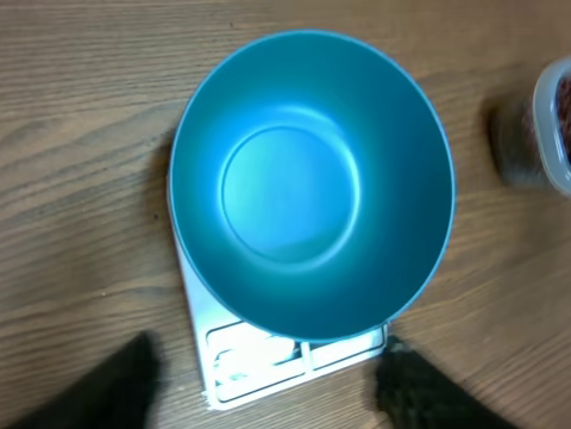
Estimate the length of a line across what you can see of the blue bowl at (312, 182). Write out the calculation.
Actual size ≈ 16.4 cm
Edges: (259, 327), (365, 44)
Size in the image = √((365 - 259)² + (327 - 44)²) = 302 px
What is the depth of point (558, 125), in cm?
30.9
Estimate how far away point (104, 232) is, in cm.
26.5
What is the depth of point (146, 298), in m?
0.272
